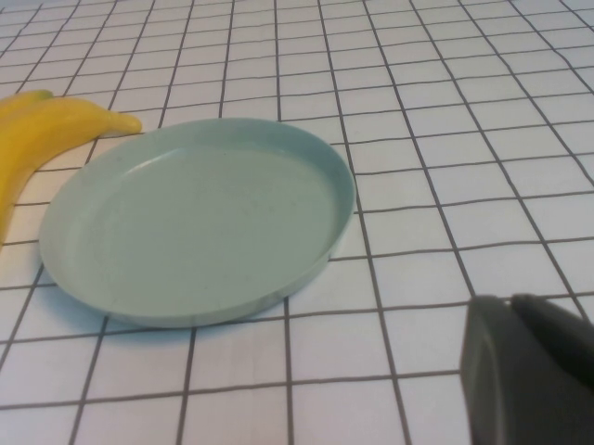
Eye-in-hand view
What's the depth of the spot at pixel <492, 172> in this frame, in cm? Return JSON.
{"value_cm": 37.3}

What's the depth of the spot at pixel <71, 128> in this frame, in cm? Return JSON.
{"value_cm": 42.7}

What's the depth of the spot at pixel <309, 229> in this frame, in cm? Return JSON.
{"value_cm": 34.3}

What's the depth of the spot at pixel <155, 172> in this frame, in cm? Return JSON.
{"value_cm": 40.1}

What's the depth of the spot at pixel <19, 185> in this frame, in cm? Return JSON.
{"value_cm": 39.5}

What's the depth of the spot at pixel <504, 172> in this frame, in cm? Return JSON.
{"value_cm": 37.2}

